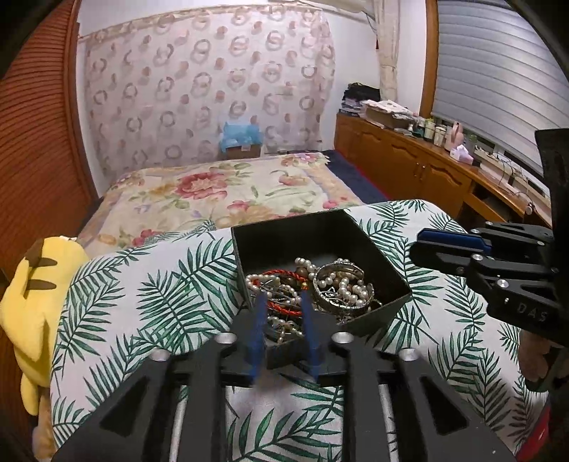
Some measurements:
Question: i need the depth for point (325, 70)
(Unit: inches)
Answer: 61.8 inches

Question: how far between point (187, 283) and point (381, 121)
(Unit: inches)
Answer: 71.8 inches

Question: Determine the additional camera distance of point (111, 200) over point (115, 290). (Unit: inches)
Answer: 24.4 inches

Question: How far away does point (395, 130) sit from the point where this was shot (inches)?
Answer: 53.5 inches

